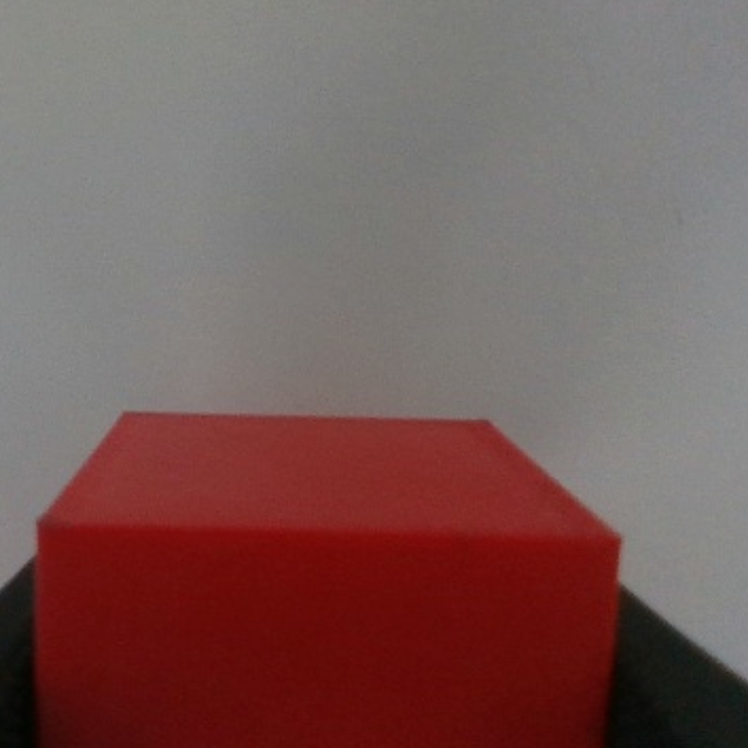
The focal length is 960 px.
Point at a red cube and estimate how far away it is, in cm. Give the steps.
Position in the image: (327, 579)
Edges: (34, 580), (617, 580)
Span in pixels = 617 - 34 = 583 px
Actual span: about 5.5 cm
Depth = focal length * actual span / span in pixels = 960 * 5.5 / 583 = 9.1 cm
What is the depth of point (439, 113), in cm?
16.9
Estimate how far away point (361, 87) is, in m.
0.168
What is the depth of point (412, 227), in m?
0.171
